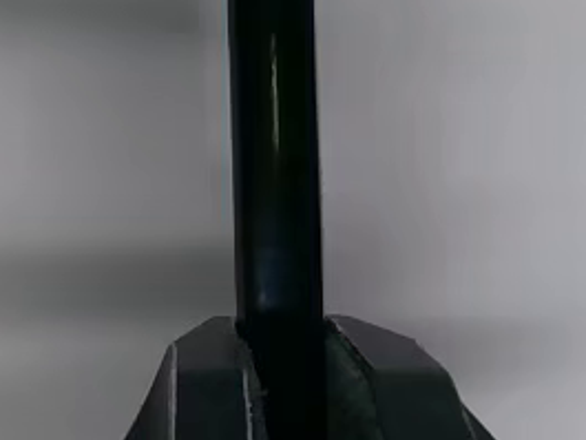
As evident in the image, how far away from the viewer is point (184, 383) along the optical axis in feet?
0.248

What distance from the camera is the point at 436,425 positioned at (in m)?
0.073

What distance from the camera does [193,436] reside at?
0.226ft

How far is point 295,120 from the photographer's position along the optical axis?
0.312 ft

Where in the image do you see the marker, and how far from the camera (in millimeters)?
(270, 85), 95 millimeters

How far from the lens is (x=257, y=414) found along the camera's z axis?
7.3 centimetres

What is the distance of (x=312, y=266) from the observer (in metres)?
0.094
